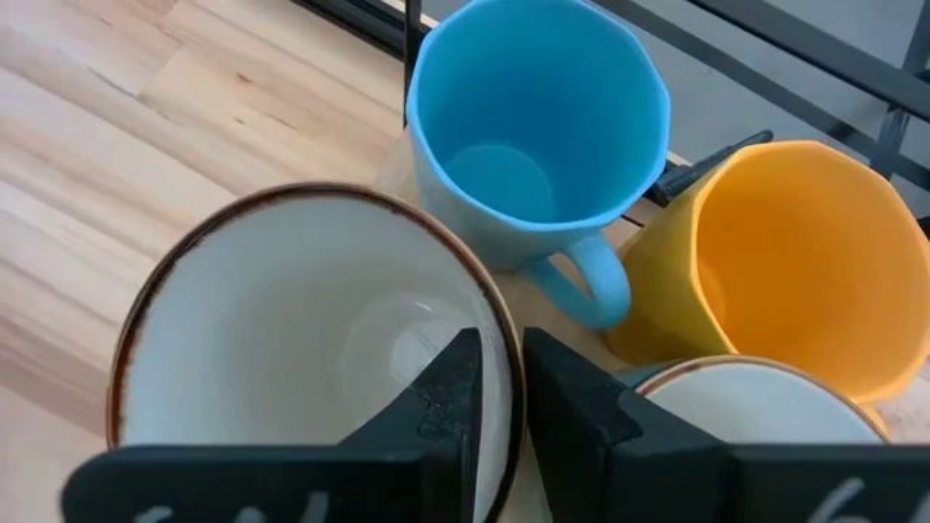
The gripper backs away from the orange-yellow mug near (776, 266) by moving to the left.
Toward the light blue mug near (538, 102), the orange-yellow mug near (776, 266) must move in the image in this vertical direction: up.
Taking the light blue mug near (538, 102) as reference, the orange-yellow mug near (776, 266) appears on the right side in the photo.
